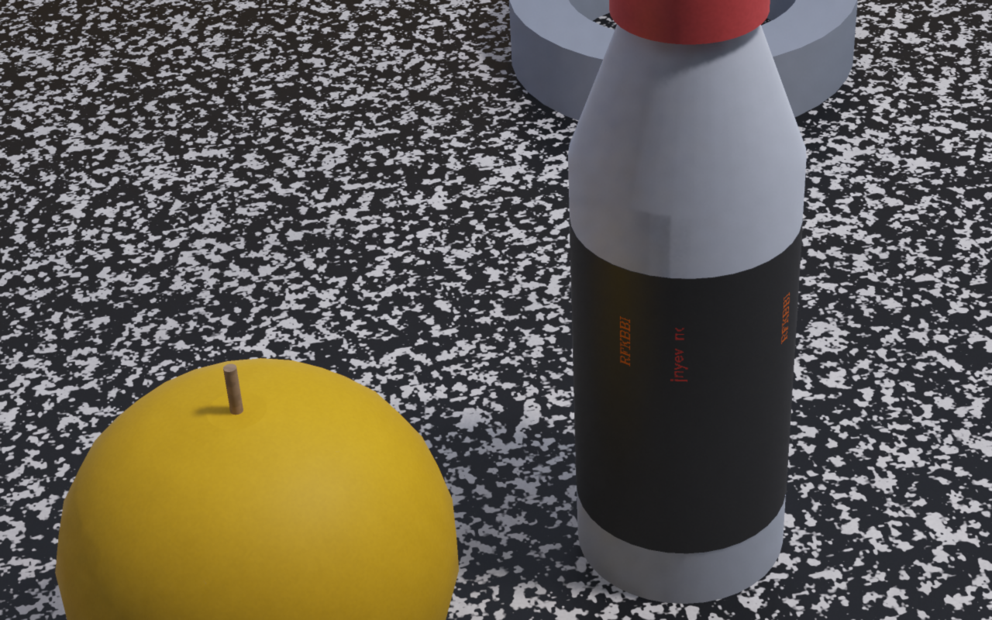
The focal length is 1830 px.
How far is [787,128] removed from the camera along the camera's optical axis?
350mm

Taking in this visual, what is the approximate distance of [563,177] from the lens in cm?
55.0

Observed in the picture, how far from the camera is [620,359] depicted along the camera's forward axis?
1.212 feet

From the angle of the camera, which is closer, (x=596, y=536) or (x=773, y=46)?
(x=596, y=536)

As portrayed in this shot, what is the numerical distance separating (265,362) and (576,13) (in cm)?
25.2

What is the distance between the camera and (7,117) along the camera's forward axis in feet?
1.955

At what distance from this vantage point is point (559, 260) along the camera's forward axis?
0.514 metres

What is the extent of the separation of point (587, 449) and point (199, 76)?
0.272 metres

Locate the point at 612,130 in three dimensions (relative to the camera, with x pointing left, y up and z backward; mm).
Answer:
(-22, 34, -347)

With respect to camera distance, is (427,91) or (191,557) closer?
(191,557)

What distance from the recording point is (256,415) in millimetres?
345

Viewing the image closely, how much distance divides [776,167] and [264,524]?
4.58 inches

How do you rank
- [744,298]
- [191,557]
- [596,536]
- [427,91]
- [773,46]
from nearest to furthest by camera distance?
[191,557] → [744,298] → [596,536] → [773,46] → [427,91]

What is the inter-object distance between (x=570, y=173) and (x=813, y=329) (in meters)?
0.142

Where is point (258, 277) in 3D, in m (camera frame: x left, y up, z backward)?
(0.067, 0.009, -0.514)

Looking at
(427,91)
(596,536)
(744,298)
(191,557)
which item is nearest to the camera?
(191,557)

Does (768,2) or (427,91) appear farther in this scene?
(427,91)

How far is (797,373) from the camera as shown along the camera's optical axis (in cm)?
46.7

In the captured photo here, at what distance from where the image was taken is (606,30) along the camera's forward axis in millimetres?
574

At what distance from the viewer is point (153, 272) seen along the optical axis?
0.518m

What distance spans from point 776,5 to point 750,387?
0.920 ft

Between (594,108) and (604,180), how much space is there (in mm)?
15

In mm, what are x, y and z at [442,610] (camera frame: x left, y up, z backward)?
(10, -58, -357)
